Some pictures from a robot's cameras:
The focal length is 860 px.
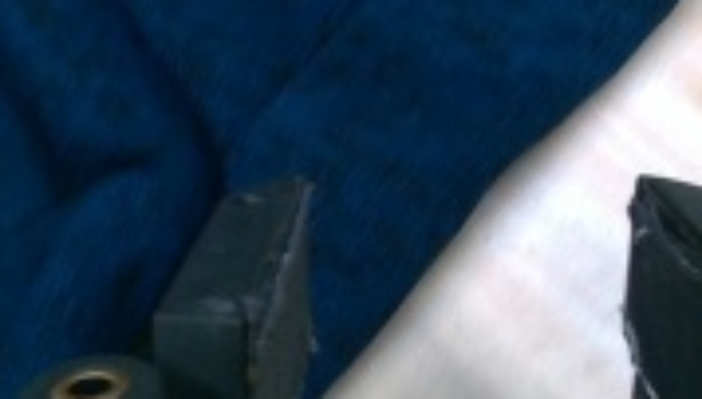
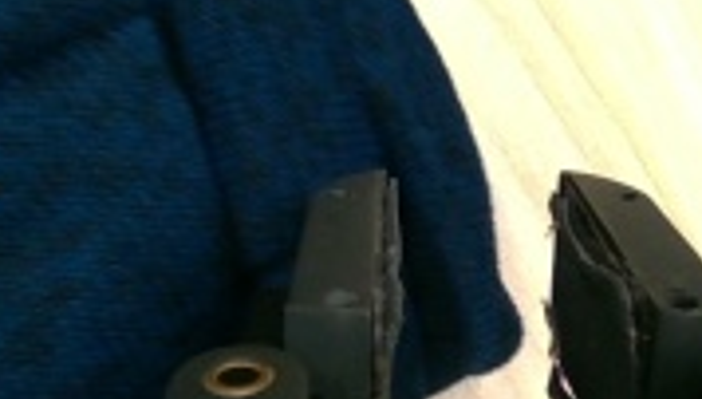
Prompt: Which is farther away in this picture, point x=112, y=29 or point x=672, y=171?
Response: It's point x=672, y=171.

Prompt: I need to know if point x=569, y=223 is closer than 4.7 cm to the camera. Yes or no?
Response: no

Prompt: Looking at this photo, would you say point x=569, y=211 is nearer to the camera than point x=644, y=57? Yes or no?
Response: yes

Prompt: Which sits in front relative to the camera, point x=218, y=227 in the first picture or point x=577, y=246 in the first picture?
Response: Should be point x=218, y=227 in the first picture.

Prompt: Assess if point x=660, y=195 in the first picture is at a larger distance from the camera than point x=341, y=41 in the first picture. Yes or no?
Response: no

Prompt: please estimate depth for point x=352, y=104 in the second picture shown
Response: It's roughly 11.4 cm from the lens.

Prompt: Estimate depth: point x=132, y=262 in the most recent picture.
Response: Somewhere near 9.7 cm.

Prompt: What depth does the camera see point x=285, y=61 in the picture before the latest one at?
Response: Estimated at 14.9 cm.

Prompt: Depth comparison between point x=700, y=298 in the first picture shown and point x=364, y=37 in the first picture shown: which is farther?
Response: The more distant is point x=364, y=37 in the first picture shown.

